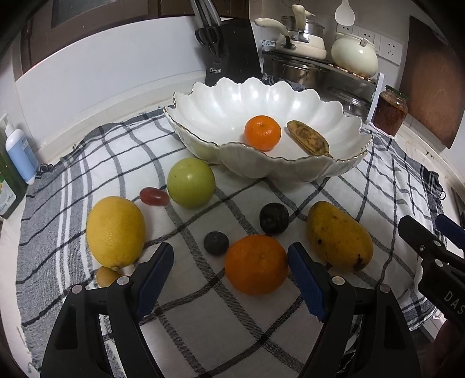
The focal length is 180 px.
- width (the green apple): 46 millimeters
- camera-to-checked cloth distance: 106 millimeters
- closer: the green apple or the yellow lemon at x=115, y=233: The yellow lemon
- Distance (the yellow lemon at x=115, y=233, the green apple at x=191, y=184): 78 millimeters
